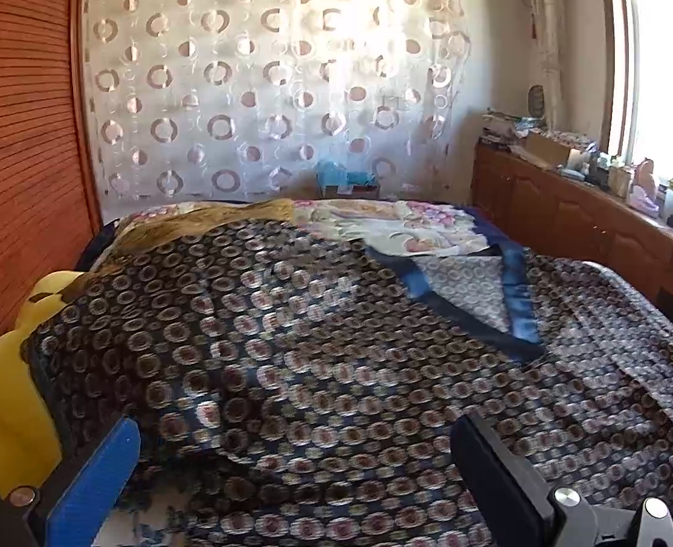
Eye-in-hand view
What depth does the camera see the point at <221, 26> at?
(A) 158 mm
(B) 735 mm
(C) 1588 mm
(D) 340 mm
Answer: (C)
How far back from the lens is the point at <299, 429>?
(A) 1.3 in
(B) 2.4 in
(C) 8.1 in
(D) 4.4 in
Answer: (C)
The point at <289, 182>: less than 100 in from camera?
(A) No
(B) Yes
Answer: (B)
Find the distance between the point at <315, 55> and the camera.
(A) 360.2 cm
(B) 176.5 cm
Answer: (B)
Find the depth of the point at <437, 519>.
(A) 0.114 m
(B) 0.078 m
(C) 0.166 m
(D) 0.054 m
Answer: (C)
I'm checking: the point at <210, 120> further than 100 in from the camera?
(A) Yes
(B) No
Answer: (B)
